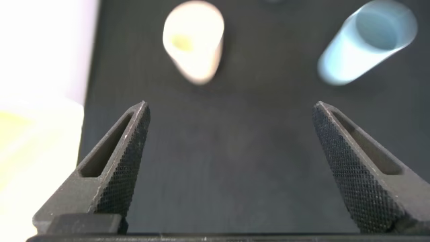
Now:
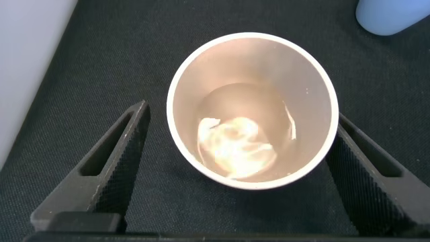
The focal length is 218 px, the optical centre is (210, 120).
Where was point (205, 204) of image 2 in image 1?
[187, 96]
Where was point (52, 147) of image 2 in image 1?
[107, 81]
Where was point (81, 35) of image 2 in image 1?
[108, 20]
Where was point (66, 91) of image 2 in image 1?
[107, 52]
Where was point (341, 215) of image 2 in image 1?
[254, 92]
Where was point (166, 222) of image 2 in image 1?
[169, 106]
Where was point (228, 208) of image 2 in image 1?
[198, 96]
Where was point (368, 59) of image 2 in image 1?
[274, 12]
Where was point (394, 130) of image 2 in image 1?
[284, 49]
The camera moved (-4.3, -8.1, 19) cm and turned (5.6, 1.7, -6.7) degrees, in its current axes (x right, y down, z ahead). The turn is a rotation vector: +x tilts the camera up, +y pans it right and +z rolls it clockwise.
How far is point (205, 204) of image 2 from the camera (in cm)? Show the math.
Match in image 1: (187, 96)
Lens distortion: small
Corrected for the turn = (187, 96) rotated by (-5.6, -1.7, 6.7) degrees = (182, 114)
Parallax in y = 114 - 204 = -90 px
Pixels from centre = 114 - 120 = -6 px
Depth = (focal length · move down - pixels from centre · move ahead) / parallax = (218 · (-8.1) - (-6) · 19) / (-90) = (-1765.8 - (-114)) / (-90) = -1651.8 / (-90) = 18.4 cm
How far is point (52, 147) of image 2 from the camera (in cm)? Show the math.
Match in image 1: (107, 81)
Lens distortion: small
Corrected for the turn = (107, 81) rotated by (-5.6, -1.7, 6.7) degrees = (105, 90)
Parallax in y = 90 - 147 = -57 px
Pixels from centre = 90 - 120 = -30 px
Depth = (focal length · move down - pixels from centre · move ahead) / parallax = (218 · (-8.1) - (-30) · 19) / (-57) = (-1765.8 - (-570)) / (-57) = -1195.8 / (-57) = 21.0 cm
